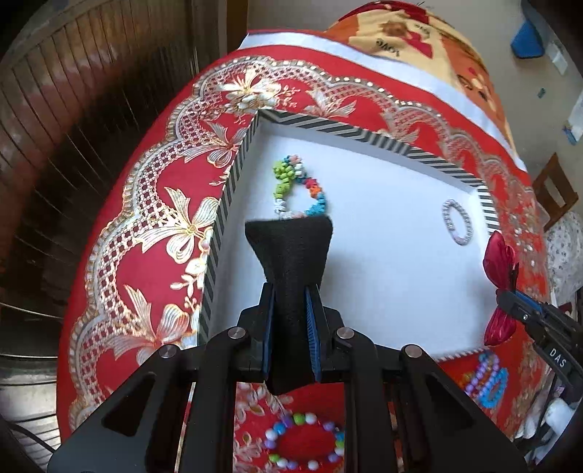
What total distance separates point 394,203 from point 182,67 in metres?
0.540

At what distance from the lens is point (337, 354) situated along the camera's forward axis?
7.4cm

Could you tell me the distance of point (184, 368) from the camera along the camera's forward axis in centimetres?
6.5

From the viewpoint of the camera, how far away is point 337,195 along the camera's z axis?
219mm

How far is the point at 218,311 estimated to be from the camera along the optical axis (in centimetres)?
15.5

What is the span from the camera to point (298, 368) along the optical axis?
0.354 ft

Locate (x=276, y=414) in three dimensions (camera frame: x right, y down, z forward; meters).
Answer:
(-0.010, 0.141, 0.139)

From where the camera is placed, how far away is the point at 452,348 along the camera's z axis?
0.173 m

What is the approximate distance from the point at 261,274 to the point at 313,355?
0.106 metres

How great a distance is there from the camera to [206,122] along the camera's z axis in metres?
0.240

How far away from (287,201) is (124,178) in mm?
187

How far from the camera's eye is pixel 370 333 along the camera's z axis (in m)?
0.173

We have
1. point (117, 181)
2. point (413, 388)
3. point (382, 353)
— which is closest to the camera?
point (413, 388)

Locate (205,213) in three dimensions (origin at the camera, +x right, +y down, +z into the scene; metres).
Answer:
(-0.076, -0.023, 0.196)

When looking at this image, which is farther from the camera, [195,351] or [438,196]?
[438,196]

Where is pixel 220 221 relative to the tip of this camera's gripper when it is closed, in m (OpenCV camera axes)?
(-0.050, -0.047, 0.030)

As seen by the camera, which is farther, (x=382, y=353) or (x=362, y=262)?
(x=362, y=262)

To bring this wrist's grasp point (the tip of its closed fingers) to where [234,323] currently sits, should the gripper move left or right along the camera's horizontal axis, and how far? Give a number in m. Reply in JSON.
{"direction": "left", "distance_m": 0.042}

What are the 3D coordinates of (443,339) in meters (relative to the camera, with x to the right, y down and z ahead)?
(0.161, 0.105, 0.176)

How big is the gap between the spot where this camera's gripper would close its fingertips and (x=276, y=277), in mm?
23

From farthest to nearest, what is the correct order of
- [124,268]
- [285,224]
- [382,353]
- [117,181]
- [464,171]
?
[464,171]
[117,181]
[124,268]
[285,224]
[382,353]

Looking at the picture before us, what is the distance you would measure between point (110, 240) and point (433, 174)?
1.283 feet

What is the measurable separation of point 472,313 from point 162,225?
13.86 inches

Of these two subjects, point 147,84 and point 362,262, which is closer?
point 362,262

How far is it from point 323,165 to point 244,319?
0.617 feet

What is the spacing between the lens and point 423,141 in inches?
10.91

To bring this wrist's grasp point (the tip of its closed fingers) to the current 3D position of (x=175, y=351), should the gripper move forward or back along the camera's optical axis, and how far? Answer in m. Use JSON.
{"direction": "back", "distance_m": 0.063}
